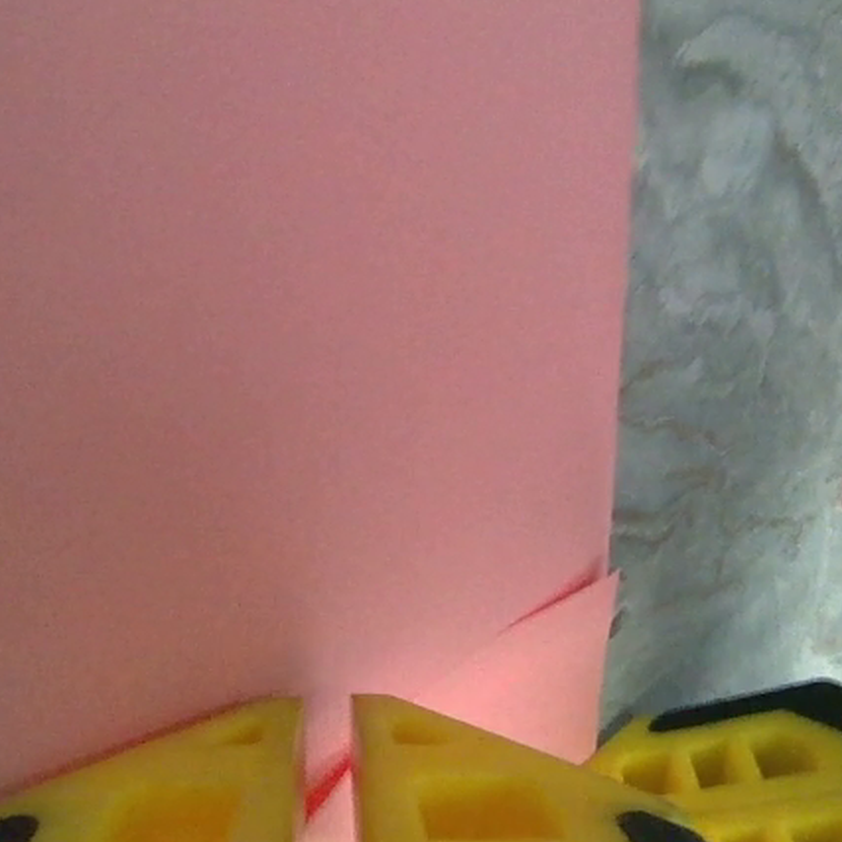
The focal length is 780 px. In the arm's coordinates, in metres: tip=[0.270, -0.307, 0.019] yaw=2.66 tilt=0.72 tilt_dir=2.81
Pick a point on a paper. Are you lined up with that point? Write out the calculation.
Paper: at (188, 330)
Going straight down, the gripper lands at: (296, 715)
Offset right in the picture ≈ -0.013 m
Offset up in the picture ≈ 0.051 m
Picture right, in the arm's axes = (cos(yaw), sin(yaw)) = (cos(2.66), sin(2.66)) = (-0.886, 0.463)
Picture up, in the arm's axes = (-sin(yaw), cos(yaw)) = (-0.463, -0.886)
Move = offset right · picture right + offset up · picture up = -0.013 · (-0.886, 0.463) + 0.051 · (-0.463, -0.886) = (-0.012, -0.051) m
Goal = tip + move = (0.270, -0.307) + (-0.012, -0.051) = (0.258, -0.358) m
Length of the move = √((-0.012)² + (-0.051)²) = 0.052 m
Lined up (within 0.02 m)? 0.052 ≥ 0.02, so no
